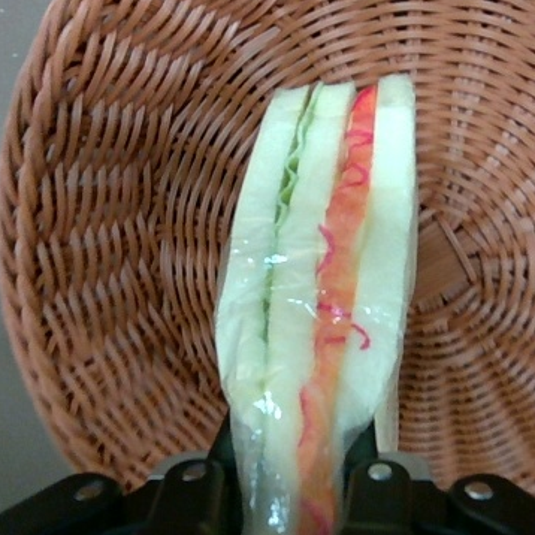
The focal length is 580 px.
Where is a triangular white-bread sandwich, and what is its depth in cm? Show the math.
Location: (322, 256)
Edges: (216, 322), (400, 342)
Size in pixels = √((400 - 216)² + (342 - 322)²) = 185 px
Real size ≈ 4.6 cm
Depth = focal length · real size / size in pixels = 580 · 4.6 / 185 = 14.4 cm
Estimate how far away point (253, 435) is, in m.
0.13
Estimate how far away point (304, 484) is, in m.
0.13
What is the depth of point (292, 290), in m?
0.14
